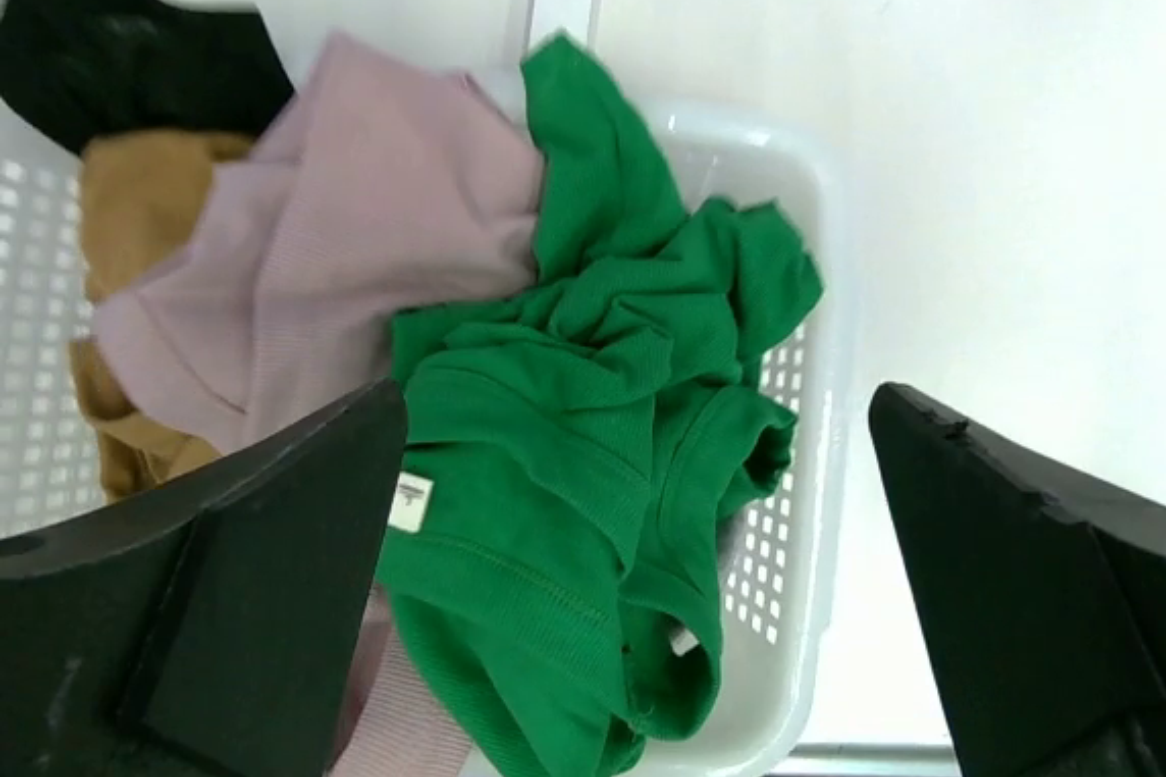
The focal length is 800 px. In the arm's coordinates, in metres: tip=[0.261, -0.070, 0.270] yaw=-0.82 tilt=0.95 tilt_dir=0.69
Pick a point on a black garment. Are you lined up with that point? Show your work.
Black garment: at (102, 58)
Spot straight below the gripper: (616, 385)
Gap right in the picture: about -0.194 m
Gap up in the picture: about 0.118 m
Picture right, in the arm's axes = (cos(yaw), sin(yaw)) = (cos(-0.82), sin(-0.82)) = (0.682, -0.731)
Picture up, in the arm's axes = (-sin(yaw), cos(yaw)) = (0.731, 0.682)
Move = gap right * picture right + gap up * picture up = -0.194 * (0.682, -0.731) + 0.118 * (0.731, 0.682) = (-0.046, 0.222) m
Goal = tip + move = (0.261, -0.070) + (-0.046, 0.222) = (0.215, 0.152) m
Length of the move = sqrt((-0.046)^2 + 0.222^2) = 0.227 m
Lined up (within 0.02 m)? 0.227 >= 0.02, so no
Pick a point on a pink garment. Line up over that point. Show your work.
Pink garment: at (388, 196)
Spot straight below the gripper: (616, 385)
Gap right in the picture: about -0.077 m
Gap up in the picture: about 0.061 m
Picture right, in the arm's axes = (cos(yaw), sin(yaw)) = (cos(-0.82), sin(-0.82)) = (0.682, -0.731)
Picture up, in the arm's axes = (-sin(yaw), cos(yaw)) = (0.731, 0.682)
Move = gap right * picture right + gap up * picture up = -0.077 * (0.682, -0.731) + 0.061 * (0.731, 0.682) = (-0.008, 0.098) m
Goal = tip + move = (0.261, -0.070) + (-0.008, 0.098) = (0.253, 0.028) m
Length of the move = sqrt((-0.008)^2 + 0.098^2) = 0.098 m
Lined up before moving (within 0.02 m)? 0.098 >= 0.02, so no
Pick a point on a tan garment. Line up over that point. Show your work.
Tan garment: at (147, 180)
Spot straight below the gripper: (616, 385)
Gap right in the picture: about -0.183 m
Gap up in the picture: about 0.075 m
Picture right, in the arm's axes = (cos(yaw), sin(yaw)) = (cos(-0.82), sin(-0.82)) = (0.682, -0.731)
Picture up, in the arm's axes = (-sin(yaw), cos(yaw)) = (0.731, 0.682)
Move = gap right * picture right + gap up * picture up = -0.183 * (0.682, -0.731) + 0.075 * (0.731, 0.682) = (-0.070, 0.185) m
Goal = tip + move = (0.261, -0.070) + (-0.070, 0.185) = (0.191, 0.115) m
Length of the move = sqrt((-0.070)^2 + 0.185^2) = 0.198 m
Lined up before moving (within 0.02 m)? 0.198 >= 0.02, so no
